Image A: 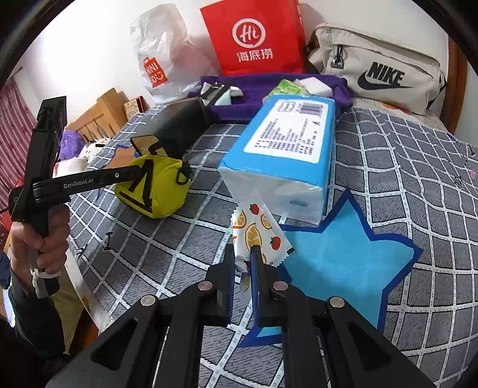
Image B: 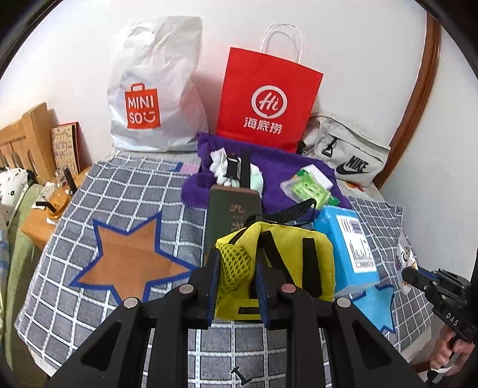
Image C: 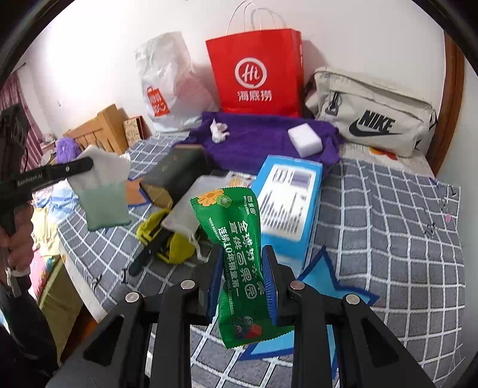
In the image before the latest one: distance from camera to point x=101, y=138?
About 20.4 inches
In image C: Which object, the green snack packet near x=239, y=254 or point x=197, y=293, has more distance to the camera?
The green snack packet near x=239, y=254
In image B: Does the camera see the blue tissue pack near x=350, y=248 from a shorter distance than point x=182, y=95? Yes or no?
Yes
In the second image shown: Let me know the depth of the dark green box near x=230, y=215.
About 9.6 inches
